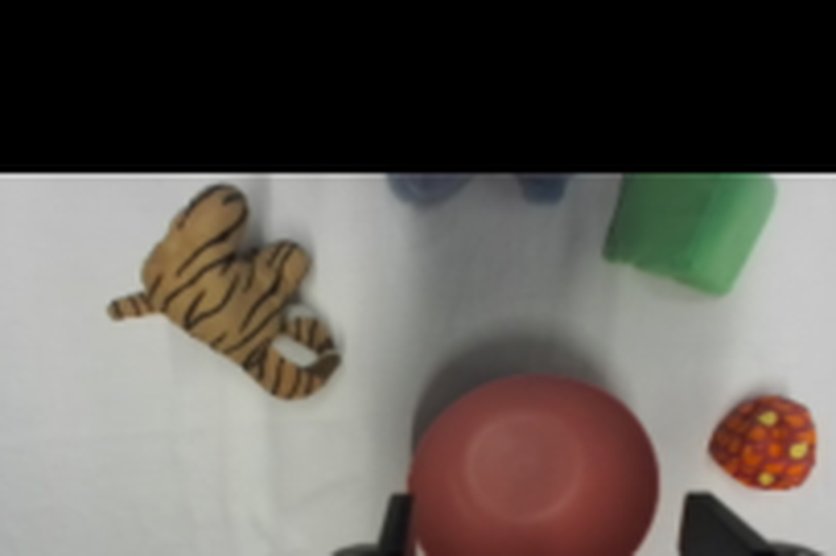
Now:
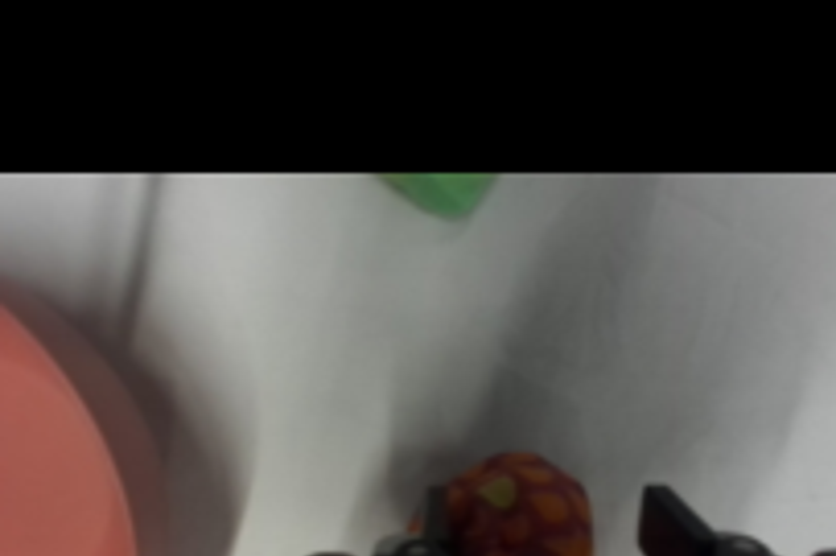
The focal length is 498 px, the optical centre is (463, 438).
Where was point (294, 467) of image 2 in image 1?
[656, 425]
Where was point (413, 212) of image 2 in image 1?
[697, 297]
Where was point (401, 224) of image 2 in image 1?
[692, 305]
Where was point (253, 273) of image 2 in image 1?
[629, 345]
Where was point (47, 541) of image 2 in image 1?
[557, 481]
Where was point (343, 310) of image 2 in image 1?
[670, 350]
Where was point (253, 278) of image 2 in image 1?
[629, 346]
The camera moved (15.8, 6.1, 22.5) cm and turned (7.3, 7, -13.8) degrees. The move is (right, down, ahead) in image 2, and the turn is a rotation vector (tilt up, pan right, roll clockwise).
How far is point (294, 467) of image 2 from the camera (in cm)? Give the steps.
Match in image 1: (656, 425)
Lens distortion: small
Without the rotation = (656, 425) rotated by (-7.3, -7, 13.8) degrees = (581, 525)
Disparity in x = 581 - 294 = 287 px
Pixels from centre = 581 - 463 = 118 px
Depth = (focal length · move right - pixels from centre · move ahead) / disparity = (498 · 15.8 - 118 · 22.5) / 287 = (7868.4 - 2655) / 287 = 5213.4 / 287 = 18.2 cm
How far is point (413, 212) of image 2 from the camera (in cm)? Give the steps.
Match in image 1: (697, 297)
Lens distortion: small
Without the rotation = (697, 297) rotated by (-7.3, -7, 13.8) degrees = (640, 416)
Disparity in x = 640 - 413 = 227 px
Pixels from centre = 640 - 463 = 177 px
Depth = (focal length · move right - pixels from centre · move ahead) / disparity = (498 · 15.8 - 177 · 22.5) / 227 = (7868.4 - 3982.5) / 227 = 3885.9 / 227 = 17.1 cm
